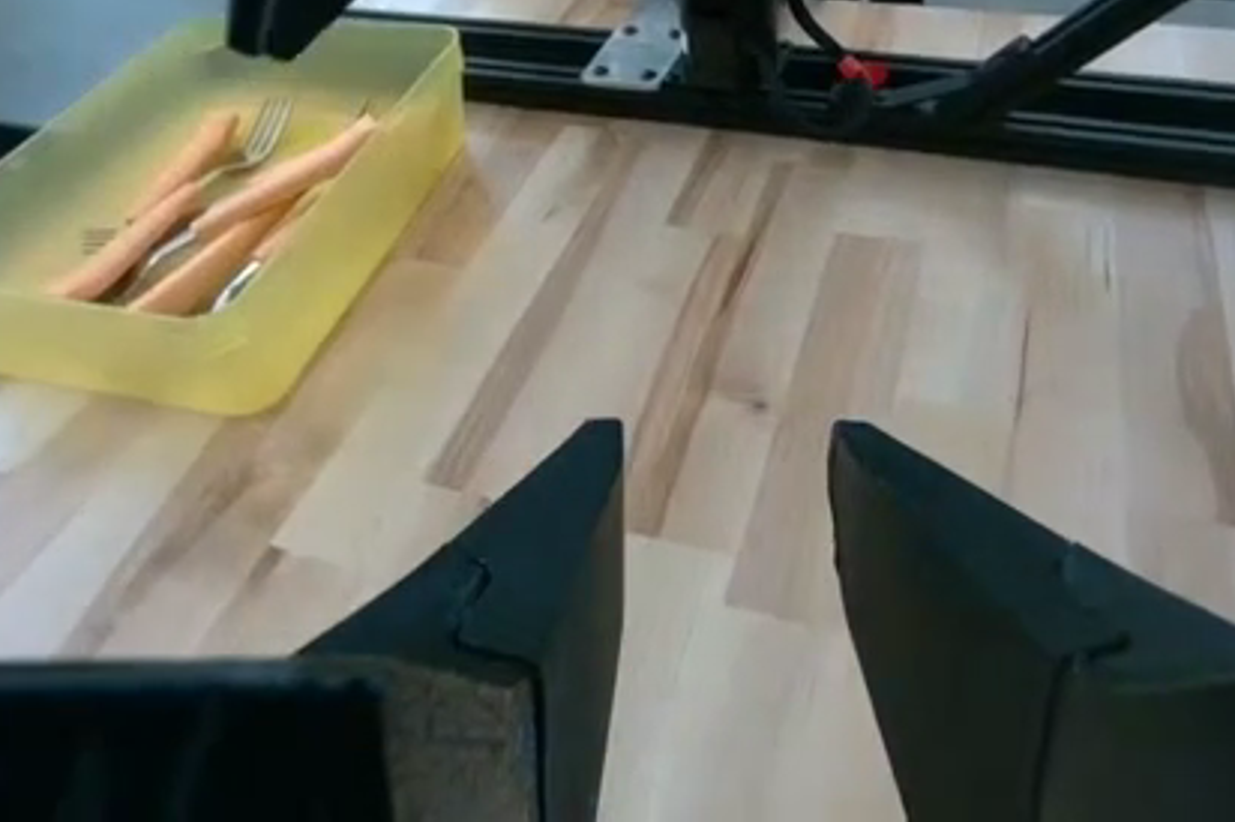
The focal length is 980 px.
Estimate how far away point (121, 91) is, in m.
0.553
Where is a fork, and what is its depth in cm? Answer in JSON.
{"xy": [277, 112], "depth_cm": 61.9}
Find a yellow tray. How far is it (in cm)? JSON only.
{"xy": [28, 226], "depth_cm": 49.5}
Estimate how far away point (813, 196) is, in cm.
51.9
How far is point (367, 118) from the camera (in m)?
0.556
